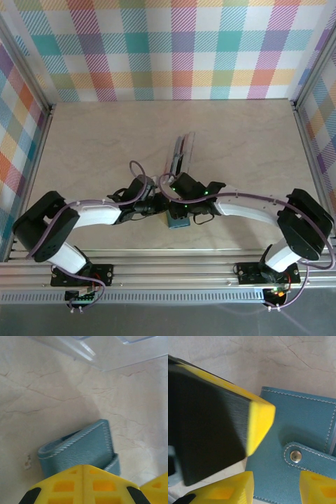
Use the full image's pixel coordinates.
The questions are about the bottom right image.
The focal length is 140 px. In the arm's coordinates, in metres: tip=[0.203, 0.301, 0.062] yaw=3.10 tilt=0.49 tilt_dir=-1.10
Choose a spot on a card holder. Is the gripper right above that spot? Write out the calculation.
Card holder: pixel (304, 427)
Spot straight below the gripper: (285, 464)
Error right in the picture ≈ 0.017 m
Error up in the picture ≈ 0.031 m
Picture right, in the arm's axes = (cos(yaw), sin(yaw)) = (cos(3.10), sin(3.10)) = (-0.999, 0.042)
Picture up, in the arm's axes = (-sin(yaw), cos(yaw)) = (-0.042, -0.999)
Move = error right × picture right + error up × picture up = 0.017 × (-0.999, 0.042) + 0.031 × (-0.042, -0.999) = (-0.018, -0.030) m
New position = tip + move = (0.203, 0.301) + (-0.018, -0.030) = (0.185, 0.271) m
Distance to move = √((-0.018)² + (-0.030)²) = 0.035 m
Lined up (within 0.02 m)? 0.035 ≥ 0.02, so no
